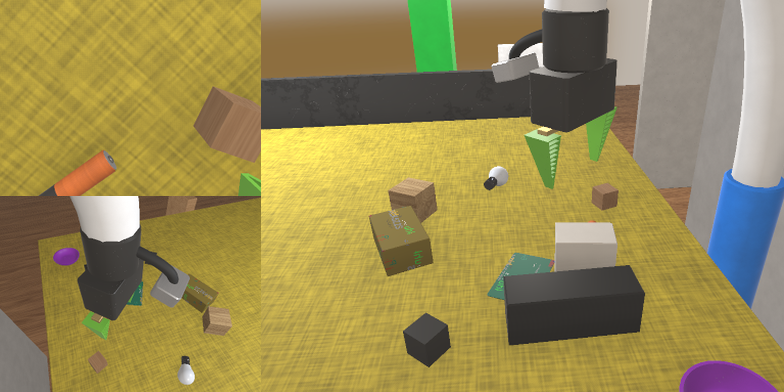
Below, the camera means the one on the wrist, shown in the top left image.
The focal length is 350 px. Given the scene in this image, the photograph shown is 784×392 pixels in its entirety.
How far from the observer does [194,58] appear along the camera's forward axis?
20.7cm

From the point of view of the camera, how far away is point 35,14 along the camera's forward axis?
0.183 meters

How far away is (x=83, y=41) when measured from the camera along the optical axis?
192 millimetres

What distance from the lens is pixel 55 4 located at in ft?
0.598
